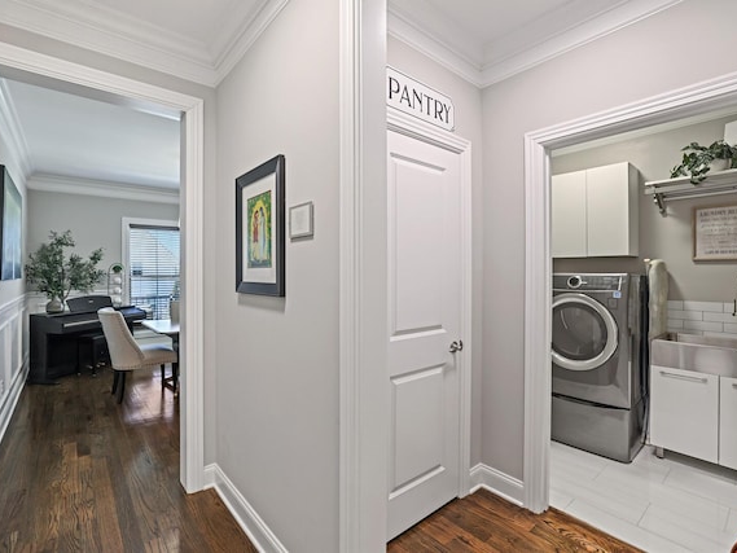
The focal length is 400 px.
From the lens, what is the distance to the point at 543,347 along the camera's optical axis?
7.12 feet

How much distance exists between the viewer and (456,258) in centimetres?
228

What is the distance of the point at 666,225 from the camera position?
126 inches

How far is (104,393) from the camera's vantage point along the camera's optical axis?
415 centimetres

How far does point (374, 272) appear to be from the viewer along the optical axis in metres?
1.36

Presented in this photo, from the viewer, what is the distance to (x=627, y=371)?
284cm

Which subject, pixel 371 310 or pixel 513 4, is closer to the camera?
pixel 371 310

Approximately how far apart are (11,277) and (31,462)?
198 cm

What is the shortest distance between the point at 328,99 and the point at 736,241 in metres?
3.11

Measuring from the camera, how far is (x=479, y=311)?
2.42 m

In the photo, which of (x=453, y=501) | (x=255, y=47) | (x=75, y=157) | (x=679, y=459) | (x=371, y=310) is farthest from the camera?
(x=75, y=157)

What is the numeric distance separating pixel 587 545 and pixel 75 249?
20.9 ft

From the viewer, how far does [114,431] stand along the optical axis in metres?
3.13

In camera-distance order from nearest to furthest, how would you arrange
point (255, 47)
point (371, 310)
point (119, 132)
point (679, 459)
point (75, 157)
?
point (371, 310) → point (255, 47) → point (679, 459) → point (119, 132) → point (75, 157)

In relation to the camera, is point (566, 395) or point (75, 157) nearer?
point (566, 395)

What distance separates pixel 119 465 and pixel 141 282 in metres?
4.31

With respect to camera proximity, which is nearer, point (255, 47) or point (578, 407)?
point (255, 47)

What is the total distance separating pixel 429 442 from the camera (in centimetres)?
211

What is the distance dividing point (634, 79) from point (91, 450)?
3.90 meters

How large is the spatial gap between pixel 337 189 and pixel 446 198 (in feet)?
3.27

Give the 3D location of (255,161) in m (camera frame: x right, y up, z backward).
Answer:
(-0.53, 0.54, -1.90)

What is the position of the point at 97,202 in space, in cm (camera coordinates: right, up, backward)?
(-387, 106, -569)

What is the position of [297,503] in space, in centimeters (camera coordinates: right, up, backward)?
(-28, -89, -159)
